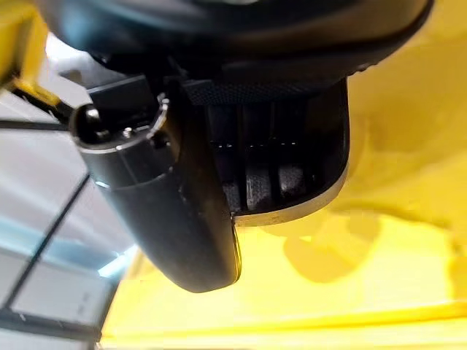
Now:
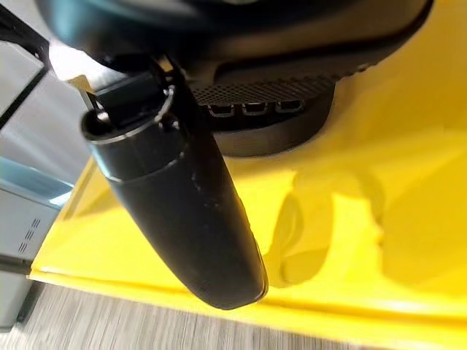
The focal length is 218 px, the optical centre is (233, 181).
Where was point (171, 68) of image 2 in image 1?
on the gripper
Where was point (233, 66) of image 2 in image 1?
on the gripper
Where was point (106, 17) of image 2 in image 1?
on the gripper
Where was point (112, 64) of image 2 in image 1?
on the gripper
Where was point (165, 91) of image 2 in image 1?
on the gripper
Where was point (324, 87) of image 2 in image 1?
on the gripper
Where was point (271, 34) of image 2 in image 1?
on the gripper
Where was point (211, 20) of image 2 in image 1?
on the gripper
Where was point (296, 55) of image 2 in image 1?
on the gripper
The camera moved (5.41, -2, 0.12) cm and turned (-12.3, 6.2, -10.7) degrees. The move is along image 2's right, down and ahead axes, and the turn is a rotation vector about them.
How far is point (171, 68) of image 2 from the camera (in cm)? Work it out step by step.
Same point in image 1: it moves with the camera, so can't triangulate
Estimated depth ≈ 5.3 cm
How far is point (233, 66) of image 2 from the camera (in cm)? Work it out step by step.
Same point in image 1: it moves with the camera, so can't triangulate
Estimated depth ≈ 5.2 cm
